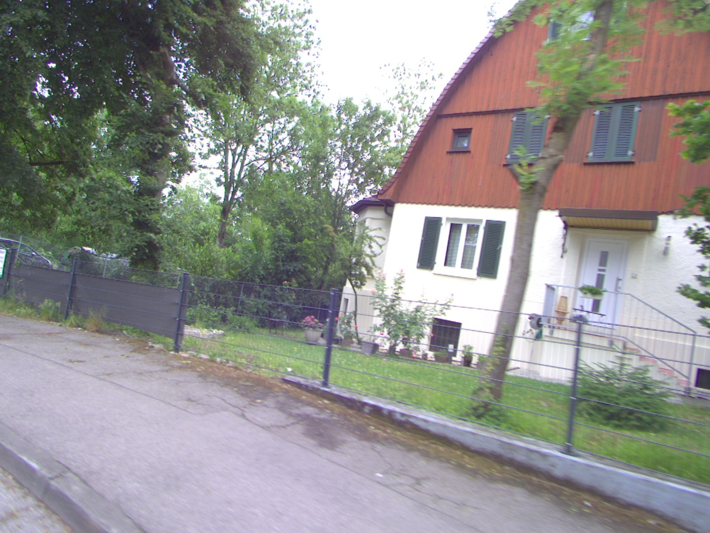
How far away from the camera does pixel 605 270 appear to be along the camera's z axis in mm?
10696

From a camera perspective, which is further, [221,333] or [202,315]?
[202,315]

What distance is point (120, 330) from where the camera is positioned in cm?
703

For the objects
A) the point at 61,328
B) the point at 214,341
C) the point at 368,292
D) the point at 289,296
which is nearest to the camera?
the point at 61,328

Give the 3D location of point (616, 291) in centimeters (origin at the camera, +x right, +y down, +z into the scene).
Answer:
(525, 50, 915)

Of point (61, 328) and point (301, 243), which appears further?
point (301, 243)

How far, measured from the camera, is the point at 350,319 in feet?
42.8

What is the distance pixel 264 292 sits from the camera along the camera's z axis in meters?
16.3

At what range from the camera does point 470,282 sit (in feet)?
39.7

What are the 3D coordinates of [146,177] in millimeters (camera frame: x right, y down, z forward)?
(-3880, -1580, 7946)

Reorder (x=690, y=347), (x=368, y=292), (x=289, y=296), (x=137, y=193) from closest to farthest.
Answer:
(x=137, y=193), (x=690, y=347), (x=368, y=292), (x=289, y=296)

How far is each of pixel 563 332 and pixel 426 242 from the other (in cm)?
453

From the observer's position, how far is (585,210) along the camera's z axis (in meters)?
9.88

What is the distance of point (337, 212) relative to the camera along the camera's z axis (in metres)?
18.8

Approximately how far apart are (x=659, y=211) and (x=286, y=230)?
1128cm

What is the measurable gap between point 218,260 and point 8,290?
9217 mm

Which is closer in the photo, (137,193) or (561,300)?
(137,193)

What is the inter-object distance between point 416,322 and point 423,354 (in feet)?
6.54

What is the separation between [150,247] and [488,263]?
8312 millimetres

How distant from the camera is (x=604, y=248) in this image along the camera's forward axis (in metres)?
10.8

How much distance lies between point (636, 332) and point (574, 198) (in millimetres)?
3255

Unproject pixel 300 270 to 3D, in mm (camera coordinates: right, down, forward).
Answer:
(-2188, 172, 17350)

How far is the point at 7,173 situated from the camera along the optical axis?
903 centimetres
